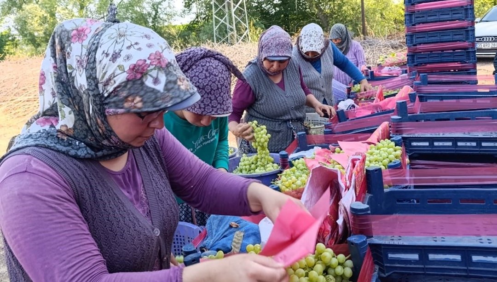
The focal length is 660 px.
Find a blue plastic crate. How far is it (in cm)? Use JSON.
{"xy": [441, 37], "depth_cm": 445.2}
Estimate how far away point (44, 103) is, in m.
1.792
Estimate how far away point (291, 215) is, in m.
1.616
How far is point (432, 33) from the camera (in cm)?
447.1
